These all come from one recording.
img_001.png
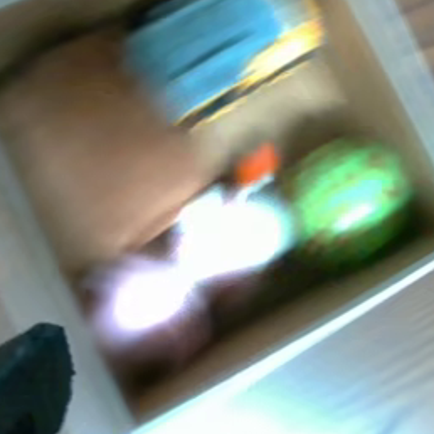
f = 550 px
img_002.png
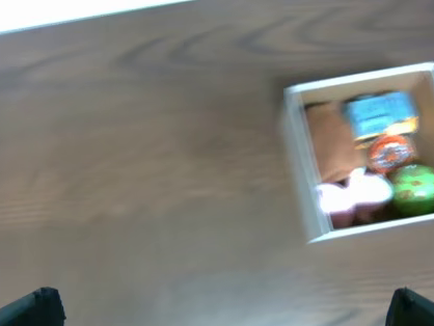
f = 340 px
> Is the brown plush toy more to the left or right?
Right.
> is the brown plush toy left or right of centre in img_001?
Left.
